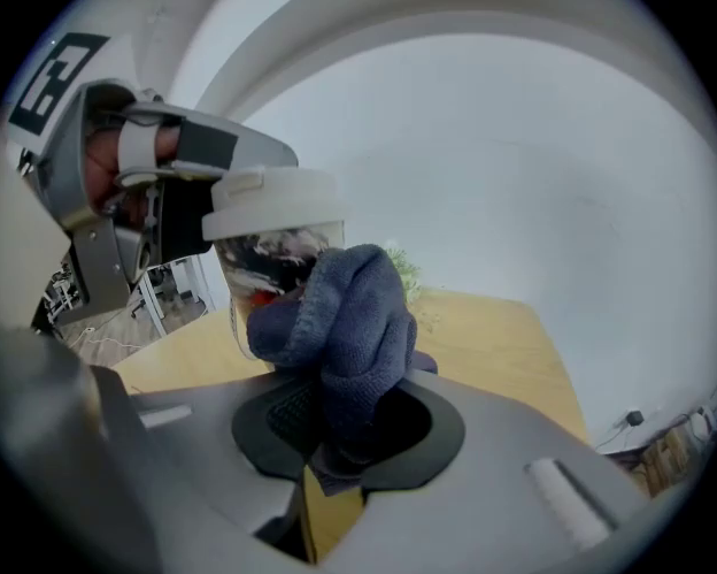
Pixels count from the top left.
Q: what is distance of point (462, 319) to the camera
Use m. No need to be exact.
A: About 0.27m from the camera.
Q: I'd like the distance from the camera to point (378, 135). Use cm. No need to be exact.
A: Depth: 31cm.
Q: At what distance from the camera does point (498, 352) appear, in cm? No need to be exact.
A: Roughly 20cm from the viewpoint.
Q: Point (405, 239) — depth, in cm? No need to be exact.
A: Somewhere near 37cm.
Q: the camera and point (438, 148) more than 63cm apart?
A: no
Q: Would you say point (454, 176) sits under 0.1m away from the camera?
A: no
